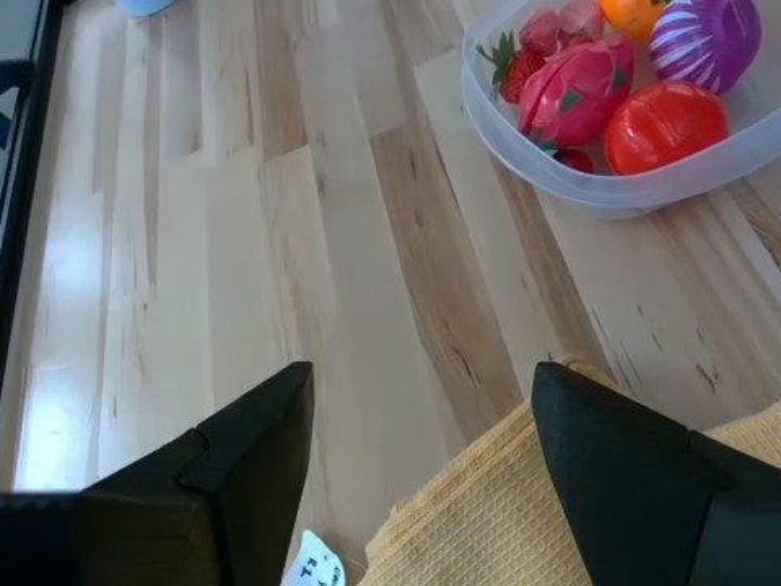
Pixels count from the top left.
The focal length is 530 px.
### Which side of the produce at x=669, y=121 is its far side from the gripper, left or right, as the camera sees it?
right

### To keep the produce in the shot while discarding one half, right or left, which half goes?
left

